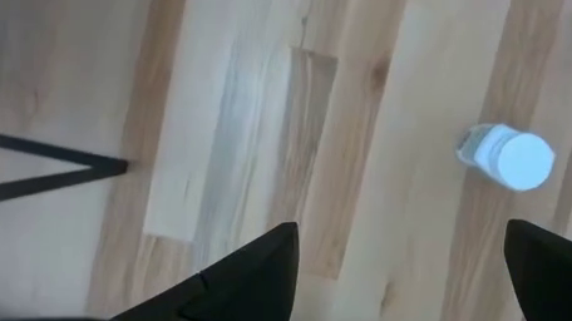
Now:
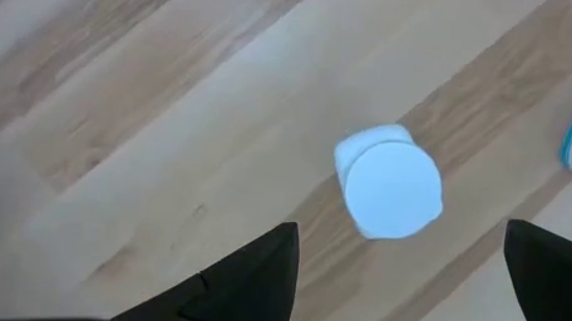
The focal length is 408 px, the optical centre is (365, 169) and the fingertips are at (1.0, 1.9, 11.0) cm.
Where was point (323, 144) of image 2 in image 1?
[447, 157]
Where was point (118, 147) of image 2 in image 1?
[348, 236]
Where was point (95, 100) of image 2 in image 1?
[321, 221]
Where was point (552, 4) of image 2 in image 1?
out of view
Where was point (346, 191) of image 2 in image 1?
[502, 179]
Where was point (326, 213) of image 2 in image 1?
[478, 196]
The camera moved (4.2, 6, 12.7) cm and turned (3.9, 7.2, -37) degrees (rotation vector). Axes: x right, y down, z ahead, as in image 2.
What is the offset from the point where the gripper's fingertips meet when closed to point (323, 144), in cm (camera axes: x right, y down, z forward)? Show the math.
Match in image 1: (447, 157)
Lens distortion: small
With the camera's turn undone = (447, 157) rotated by (-3.9, -7.2, 37) degrees = (381, 218)
Shift in y = 218 − 144 = 74 px
Pixels from centre = 218 − 169 = 49 px
Depth = (focal length × move down − pixels from centre × move ahead) ÷ shift = (408 × 6 − 49 × 12.7) ÷ 74 = (2448 − 622.3) ÷ 74 = 1825.7 ÷ 74 = 24.7 cm
Right of the camera = (x − centre x) × depth ÷ focal length = (323 − 365) × 24.7 ÷ 408 = -2.5 cm
Down from the camera = (y − centre y) × depth ÷ focal length = (144 − 169) × 24.7 ÷ 408 = -1.5 cm
From the fingertips = (right, down, depth) − fingertips = (-2.5, -1.5, 24.7) − (1.0, 1.9, 11.0) = (-3.5, -3.4, 13.7) cm
Would closing now pinch that exact spot? no
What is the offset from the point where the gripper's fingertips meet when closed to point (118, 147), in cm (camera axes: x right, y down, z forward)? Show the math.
Match in image 1: (348, 236)
Lens distortion: small
With the camera's turn undone = (348, 236) rotated by (-3.9, -7.2, 37) degrees = (252, 224)
Shift in x = 252 − 118 = 134 px
Pixels from centre = 252 − 365 = -113 px
Depth = (focal length × move right − pixels from centre × move ahead) ÷ shift = (408 × 4.2 − (-113) × 12.7) ÷ 134 = (1713.6 − (-1435.1)) ÷ 134 = 3148.7 ÷ 134 = 23.5 cm
Right of the camera ≈ -14.4 cm
Down from the camera ≈ -1.3 cm
From the fingertips = (right, down, depth) − fingertips = (-14.4, -1.3, 23.5) − (1.0, 1.9, 11.0) = (-15.4, -3.2, 12.5) cm
Would closing now pinch that exact spot? no
